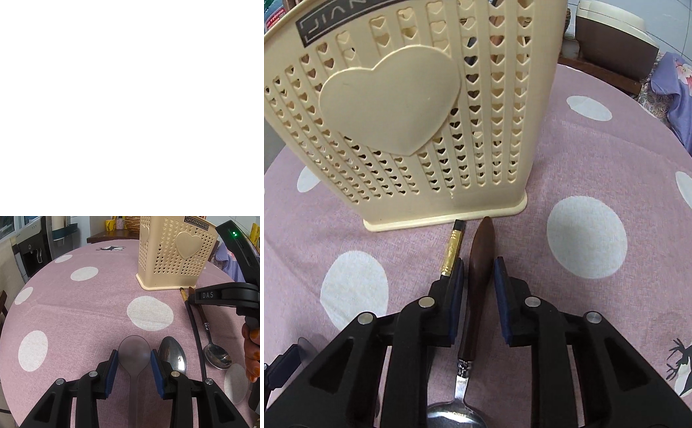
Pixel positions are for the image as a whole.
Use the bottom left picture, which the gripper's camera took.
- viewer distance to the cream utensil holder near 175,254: 15.1 cm.
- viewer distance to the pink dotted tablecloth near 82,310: 17.0 cm.
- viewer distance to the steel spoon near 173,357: 10.9 cm.
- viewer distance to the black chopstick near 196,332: 14.9 cm.
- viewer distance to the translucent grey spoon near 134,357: 11.4 cm.
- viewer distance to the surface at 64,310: 16.8 cm.
